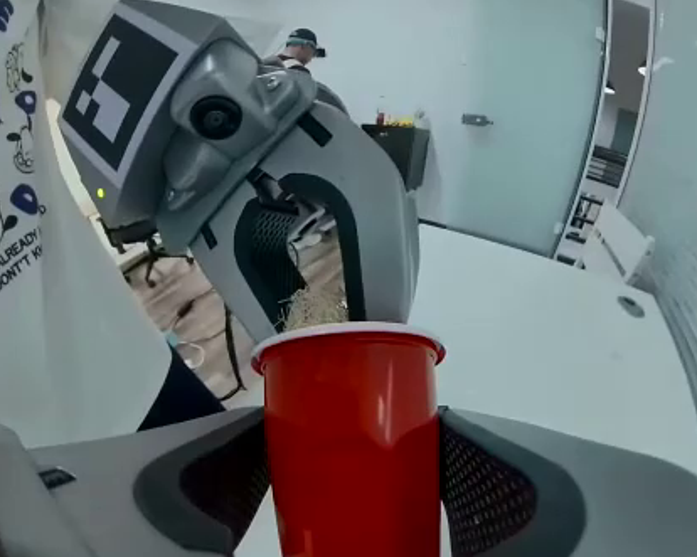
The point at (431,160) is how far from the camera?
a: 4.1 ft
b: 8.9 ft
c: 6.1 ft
c
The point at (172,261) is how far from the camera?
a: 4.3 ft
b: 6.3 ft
b
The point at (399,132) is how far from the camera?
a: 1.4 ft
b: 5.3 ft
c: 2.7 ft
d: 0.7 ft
b
